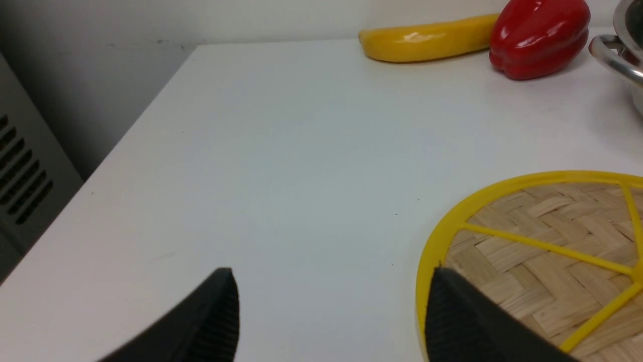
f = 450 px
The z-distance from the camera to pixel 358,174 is 0.36 m.
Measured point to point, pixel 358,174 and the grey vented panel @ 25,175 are 0.53 m apart.
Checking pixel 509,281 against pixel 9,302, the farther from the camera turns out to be pixel 9,302.
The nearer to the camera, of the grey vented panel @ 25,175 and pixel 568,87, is pixel 568,87.
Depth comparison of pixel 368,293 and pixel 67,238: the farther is pixel 67,238.
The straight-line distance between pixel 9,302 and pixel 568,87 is 0.48 m.
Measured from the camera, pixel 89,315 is 0.28 m away.
